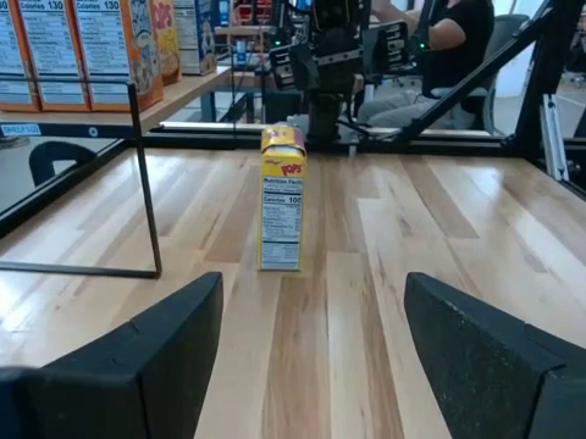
Operator: Can you tell how far the spot at (349, 56) is from the camera? I need it in inches.
Robot: ~20.9 inches
Operator: depth check: the spot at (319, 61) vs the spot at (149, 206), which is farther
Robot: the spot at (319, 61)
Operator: Out of the spot at (457, 322) and the spot at (324, 70), which is closer in?
Robot: the spot at (457, 322)
Operator: How far would I have to move to get from the spot at (319, 61) to the spot at (322, 255) in a straight line? I need it in inches.
Robot: ~10.9 inches
Operator: In this picture, how far from the camera is the spot at (242, 353)? I need it in inches.
Robot: ~11.7 inches
Operator: Can you tell how far the spot at (322, 255) is from the camera? I need it in inches.
Robot: ~16.6 inches
